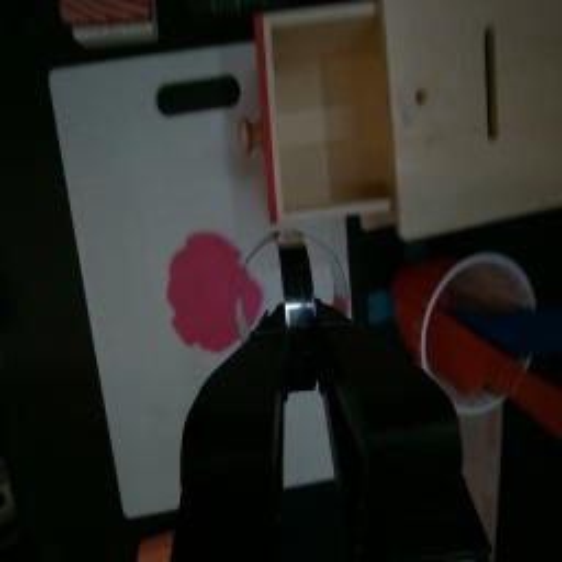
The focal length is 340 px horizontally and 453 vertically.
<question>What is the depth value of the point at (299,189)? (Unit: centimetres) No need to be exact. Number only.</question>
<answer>34</answer>
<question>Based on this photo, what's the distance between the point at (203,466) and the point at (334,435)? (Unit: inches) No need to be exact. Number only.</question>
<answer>2</answer>
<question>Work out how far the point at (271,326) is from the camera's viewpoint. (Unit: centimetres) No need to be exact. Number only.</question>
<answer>12</answer>
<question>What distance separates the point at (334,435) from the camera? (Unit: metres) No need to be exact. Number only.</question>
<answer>0.11</answer>
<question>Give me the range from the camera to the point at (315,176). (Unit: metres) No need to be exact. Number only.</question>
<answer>0.35</answer>
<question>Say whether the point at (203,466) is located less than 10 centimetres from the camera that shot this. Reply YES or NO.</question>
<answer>YES</answer>
